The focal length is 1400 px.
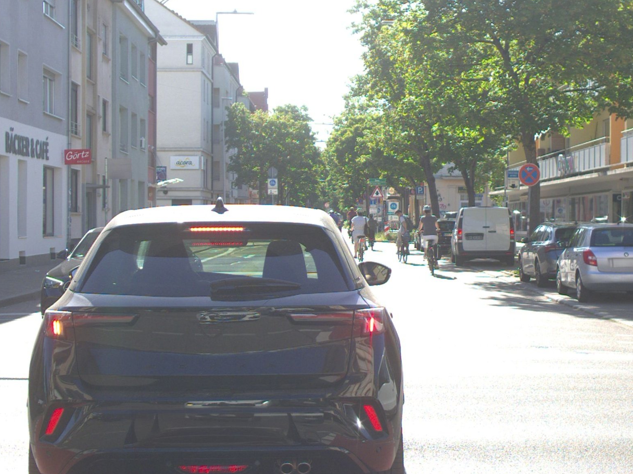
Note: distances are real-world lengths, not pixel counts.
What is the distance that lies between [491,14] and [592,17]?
2418mm

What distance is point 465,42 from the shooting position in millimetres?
35203

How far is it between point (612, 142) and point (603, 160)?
4936mm

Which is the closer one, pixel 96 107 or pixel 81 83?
pixel 81 83

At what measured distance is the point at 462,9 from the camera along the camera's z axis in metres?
34.9

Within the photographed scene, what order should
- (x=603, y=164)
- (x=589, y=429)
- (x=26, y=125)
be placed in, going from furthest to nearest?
(x=603, y=164), (x=26, y=125), (x=589, y=429)

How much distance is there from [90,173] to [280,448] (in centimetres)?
4155

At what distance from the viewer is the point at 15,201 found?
35.9 m

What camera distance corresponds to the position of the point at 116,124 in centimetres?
5168

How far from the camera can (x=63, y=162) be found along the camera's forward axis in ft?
134

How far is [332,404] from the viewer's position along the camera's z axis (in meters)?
6.23

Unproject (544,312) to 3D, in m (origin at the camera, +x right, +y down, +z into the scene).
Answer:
(3.88, 1.28, 23.85)

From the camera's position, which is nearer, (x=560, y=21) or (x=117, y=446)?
(x=117, y=446)

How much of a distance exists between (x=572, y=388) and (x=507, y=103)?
2442 centimetres

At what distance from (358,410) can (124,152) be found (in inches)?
1918

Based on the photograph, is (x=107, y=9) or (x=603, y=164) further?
(x=603, y=164)

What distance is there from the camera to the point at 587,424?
9.87 m

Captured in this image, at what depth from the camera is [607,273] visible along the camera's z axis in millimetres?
26087

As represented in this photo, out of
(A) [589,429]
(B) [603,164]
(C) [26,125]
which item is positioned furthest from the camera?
(B) [603,164]

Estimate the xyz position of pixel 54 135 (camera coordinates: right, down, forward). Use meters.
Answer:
(-7.44, -2.86, 39.73)

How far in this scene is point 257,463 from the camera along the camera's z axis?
604 cm

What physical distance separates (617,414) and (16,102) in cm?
2673

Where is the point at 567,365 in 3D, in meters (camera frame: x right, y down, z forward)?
(2.54, 1.30, 14.14)
